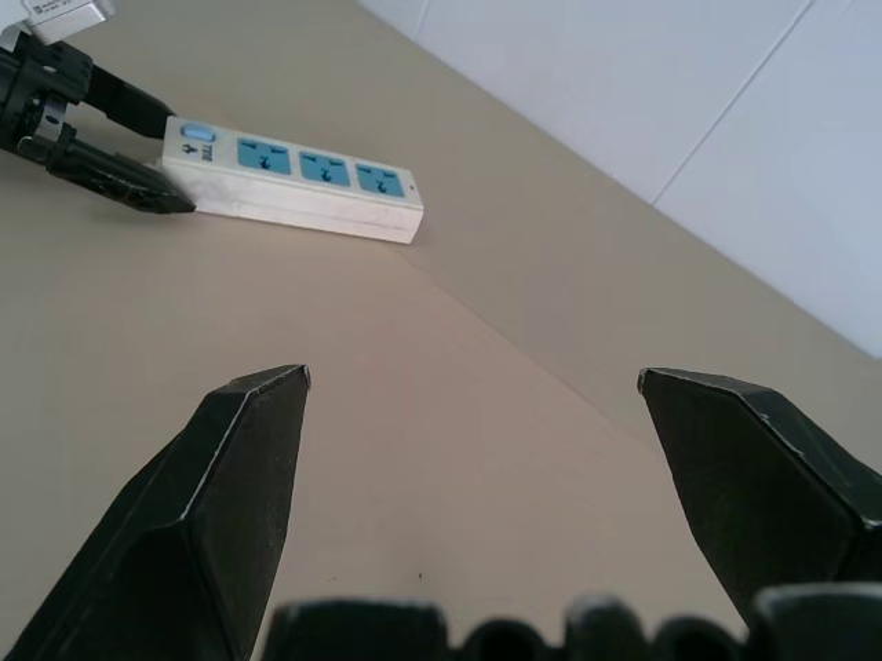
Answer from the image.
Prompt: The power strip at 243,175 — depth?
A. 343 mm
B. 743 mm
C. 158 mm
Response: A

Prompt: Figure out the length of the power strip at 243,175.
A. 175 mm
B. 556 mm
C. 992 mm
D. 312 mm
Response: A

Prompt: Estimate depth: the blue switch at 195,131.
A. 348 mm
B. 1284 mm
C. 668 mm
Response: A

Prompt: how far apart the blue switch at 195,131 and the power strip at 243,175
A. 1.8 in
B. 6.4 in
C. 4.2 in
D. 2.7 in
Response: A

